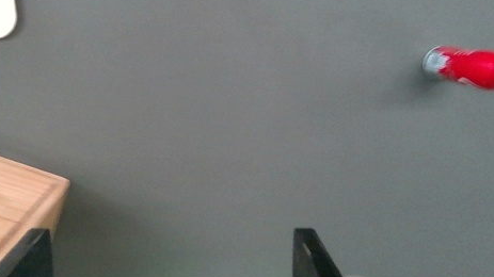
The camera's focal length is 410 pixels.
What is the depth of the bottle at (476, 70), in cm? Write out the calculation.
Actual size ≈ 4.8 cm
Opposite edges: (475, 87), (478, 51)
Apparent size = √((478 - 475)² + (87 - 51)²) = 36 px
Distance from the camera = focal length · actual size / apparent size = 410 · 4.8 / 36 = 54.7 cm
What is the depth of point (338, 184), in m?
0.659
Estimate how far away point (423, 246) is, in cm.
68.4
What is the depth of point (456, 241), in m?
0.684
